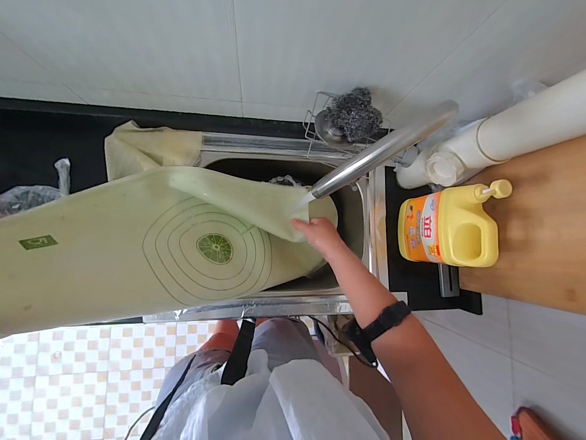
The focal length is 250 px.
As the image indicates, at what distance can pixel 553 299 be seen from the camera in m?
0.418

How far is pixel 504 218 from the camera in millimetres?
498

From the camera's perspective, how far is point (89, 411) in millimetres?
1186

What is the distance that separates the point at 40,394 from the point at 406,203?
1805 mm

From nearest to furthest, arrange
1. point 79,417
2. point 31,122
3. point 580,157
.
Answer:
point 580,157
point 31,122
point 79,417

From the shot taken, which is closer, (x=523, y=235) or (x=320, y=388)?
(x=320, y=388)

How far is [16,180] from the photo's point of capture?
0.496 m

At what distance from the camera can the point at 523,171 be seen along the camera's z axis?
0.468 meters

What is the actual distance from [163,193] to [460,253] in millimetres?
583

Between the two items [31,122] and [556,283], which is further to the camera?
[31,122]

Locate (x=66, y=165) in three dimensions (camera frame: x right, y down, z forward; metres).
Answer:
(-0.471, -0.114, 0.512)

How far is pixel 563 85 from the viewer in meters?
0.316

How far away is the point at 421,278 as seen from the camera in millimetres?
625

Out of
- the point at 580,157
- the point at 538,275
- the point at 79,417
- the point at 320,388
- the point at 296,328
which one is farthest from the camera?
the point at 79,417

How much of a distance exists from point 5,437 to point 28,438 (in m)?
0.088

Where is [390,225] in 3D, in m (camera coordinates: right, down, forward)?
(0.245, 0.014, 0.621)

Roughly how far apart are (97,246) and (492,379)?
2.808 ft

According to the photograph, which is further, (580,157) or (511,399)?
(511,399)

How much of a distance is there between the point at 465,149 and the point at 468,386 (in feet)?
1.864

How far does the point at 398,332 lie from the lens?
0.362m

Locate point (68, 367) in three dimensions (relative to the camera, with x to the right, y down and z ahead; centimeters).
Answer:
(-108.6, 71.3, 119.1)

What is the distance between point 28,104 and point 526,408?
1.123 meters

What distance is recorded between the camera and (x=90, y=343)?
3.981 feet
